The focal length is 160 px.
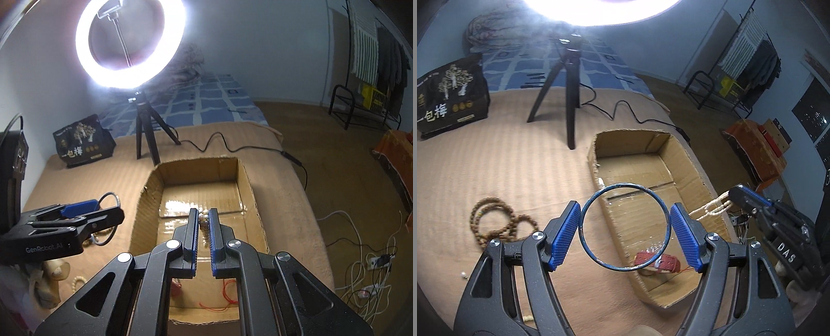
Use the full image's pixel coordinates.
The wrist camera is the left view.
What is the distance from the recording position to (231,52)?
1.136 metres

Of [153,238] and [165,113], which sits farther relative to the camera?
[165,113]

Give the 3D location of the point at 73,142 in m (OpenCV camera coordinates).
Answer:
(-0.443, -0.101, 0.402)

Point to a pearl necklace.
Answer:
[204, 219]

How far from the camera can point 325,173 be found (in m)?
0.725

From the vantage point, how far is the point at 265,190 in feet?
1.004

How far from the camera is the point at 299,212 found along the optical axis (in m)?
0.261

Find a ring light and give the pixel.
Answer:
(129, 43)

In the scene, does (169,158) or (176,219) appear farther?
(169,158)

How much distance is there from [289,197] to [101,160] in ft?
1.794

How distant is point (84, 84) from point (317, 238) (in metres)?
1.314

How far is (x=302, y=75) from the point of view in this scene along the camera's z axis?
3.944 ft

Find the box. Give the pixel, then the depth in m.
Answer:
(243, 181), 0.270 m

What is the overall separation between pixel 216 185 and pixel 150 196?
0.430ft

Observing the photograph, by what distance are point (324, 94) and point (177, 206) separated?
2.004 m

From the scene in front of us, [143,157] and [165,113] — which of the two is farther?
[165,113]

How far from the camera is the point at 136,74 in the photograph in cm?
24.9

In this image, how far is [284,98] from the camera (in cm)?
142.3

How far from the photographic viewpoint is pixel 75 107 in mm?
675

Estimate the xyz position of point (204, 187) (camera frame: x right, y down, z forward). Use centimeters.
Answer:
(0.3, 3.0, 31.9)
